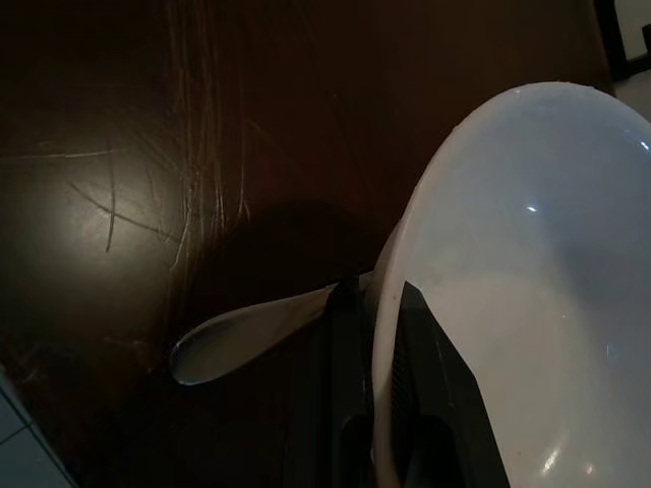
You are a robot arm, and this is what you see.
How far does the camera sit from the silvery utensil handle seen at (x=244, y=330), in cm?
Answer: 11.0 cm.
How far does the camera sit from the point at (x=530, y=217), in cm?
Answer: 13.6 cm.
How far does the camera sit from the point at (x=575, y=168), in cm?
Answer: 12.9 cm.
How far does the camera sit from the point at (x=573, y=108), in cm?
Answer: 11.1 cm.
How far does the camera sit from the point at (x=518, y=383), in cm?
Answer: 13.6 cm.
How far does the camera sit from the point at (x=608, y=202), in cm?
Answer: 13.5 cm.
